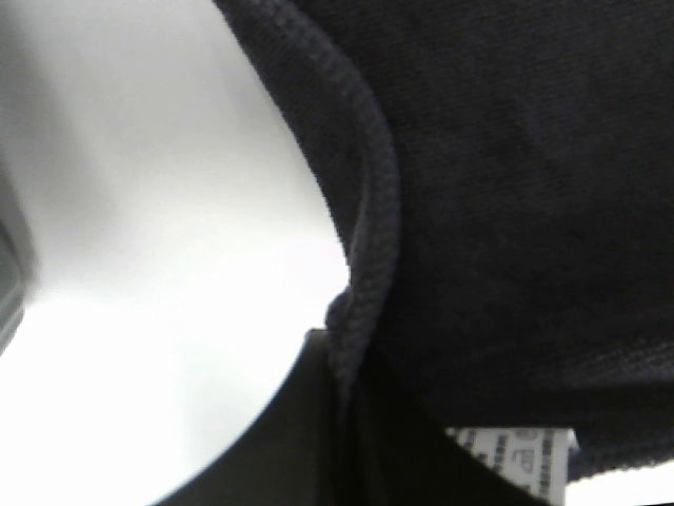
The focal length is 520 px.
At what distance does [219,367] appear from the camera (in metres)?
0.196

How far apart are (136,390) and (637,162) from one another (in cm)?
18.8

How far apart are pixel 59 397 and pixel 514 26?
20.9 cm

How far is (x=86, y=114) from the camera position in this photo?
0.473 feet

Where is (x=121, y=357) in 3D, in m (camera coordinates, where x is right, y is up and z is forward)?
(-0.080, -0.048, 0.196)

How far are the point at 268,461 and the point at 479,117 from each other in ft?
0.314

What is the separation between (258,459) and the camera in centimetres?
6.9

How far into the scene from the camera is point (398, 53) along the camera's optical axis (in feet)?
0.411

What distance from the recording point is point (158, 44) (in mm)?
133

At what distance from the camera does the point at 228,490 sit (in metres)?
0.061

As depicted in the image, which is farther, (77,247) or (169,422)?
(169,422)

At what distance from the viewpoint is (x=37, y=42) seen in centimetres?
13.5

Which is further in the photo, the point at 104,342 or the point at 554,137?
the point at 104,342

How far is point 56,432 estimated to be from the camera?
222 millimetres

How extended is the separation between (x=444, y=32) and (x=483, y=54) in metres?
0.011

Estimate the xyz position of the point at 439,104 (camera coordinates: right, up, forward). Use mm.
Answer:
(26, 31, 128)

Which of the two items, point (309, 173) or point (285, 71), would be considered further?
point (309, 173)

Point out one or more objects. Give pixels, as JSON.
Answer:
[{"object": "thick hem", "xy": [369, 201]}]
